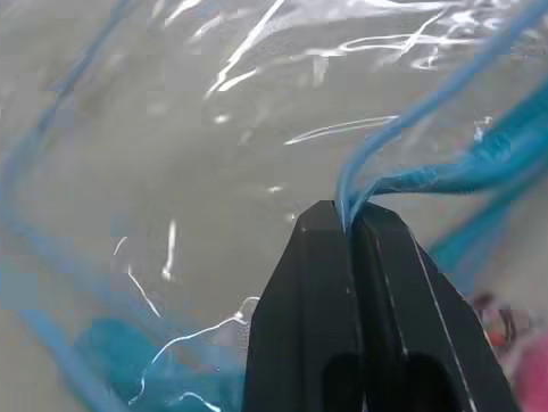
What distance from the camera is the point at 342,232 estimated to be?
0.07m

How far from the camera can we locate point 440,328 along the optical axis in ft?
0.20

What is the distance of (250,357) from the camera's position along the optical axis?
62mm

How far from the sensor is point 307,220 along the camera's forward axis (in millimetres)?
78

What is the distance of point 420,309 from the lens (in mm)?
62

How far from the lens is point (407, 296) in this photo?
0.207ft

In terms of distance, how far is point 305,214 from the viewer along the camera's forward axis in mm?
80

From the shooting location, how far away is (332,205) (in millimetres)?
84
